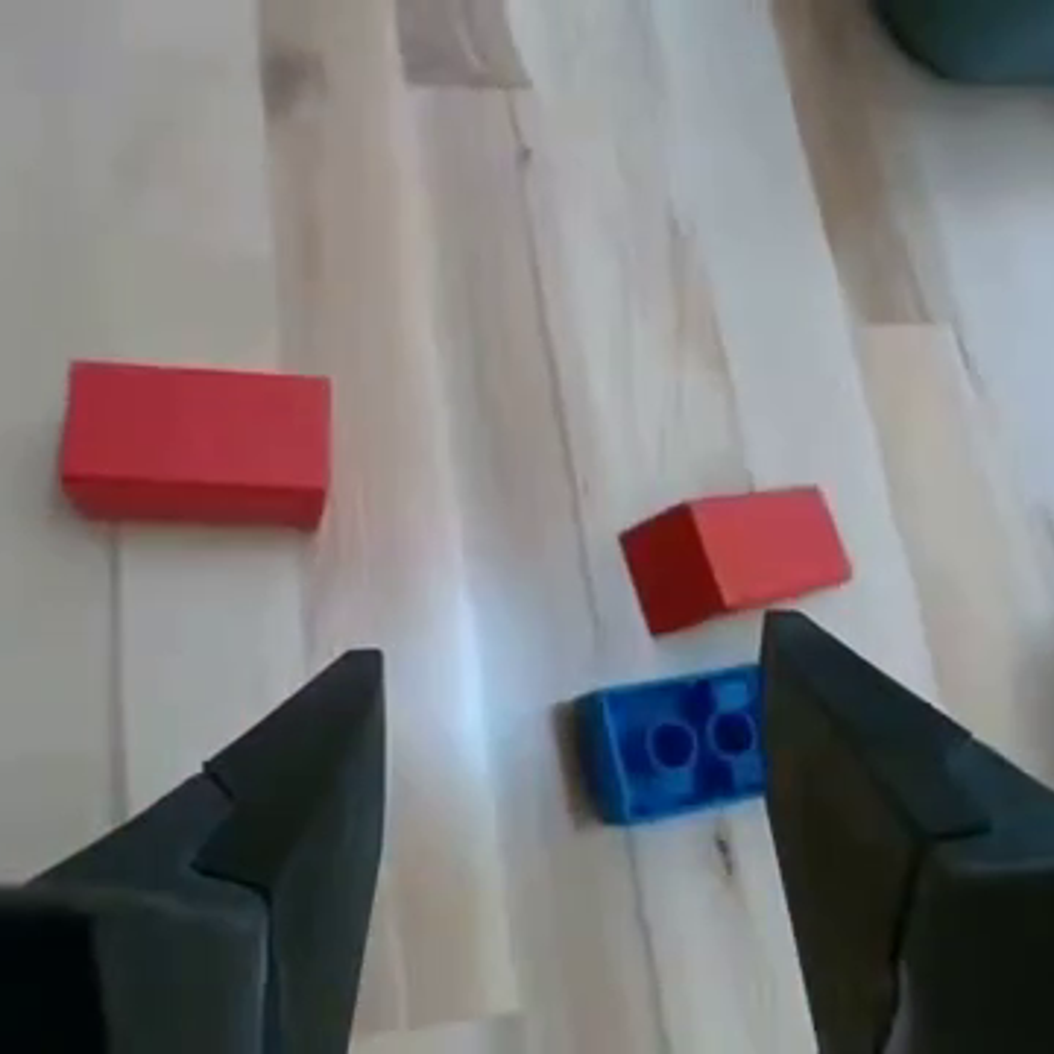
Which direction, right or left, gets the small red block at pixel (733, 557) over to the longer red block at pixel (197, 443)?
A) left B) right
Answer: A
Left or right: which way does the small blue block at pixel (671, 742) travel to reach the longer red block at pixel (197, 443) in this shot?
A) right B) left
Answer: B
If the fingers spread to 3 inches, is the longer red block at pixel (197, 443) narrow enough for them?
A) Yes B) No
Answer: A
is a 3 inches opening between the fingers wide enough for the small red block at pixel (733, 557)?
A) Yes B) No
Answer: A
